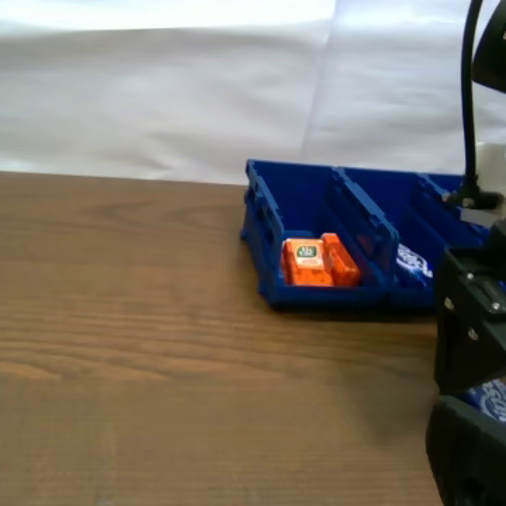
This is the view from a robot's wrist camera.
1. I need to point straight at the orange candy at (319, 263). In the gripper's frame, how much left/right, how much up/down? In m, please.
right 0.090 and down 0.118
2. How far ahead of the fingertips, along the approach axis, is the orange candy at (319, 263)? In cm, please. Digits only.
30.1
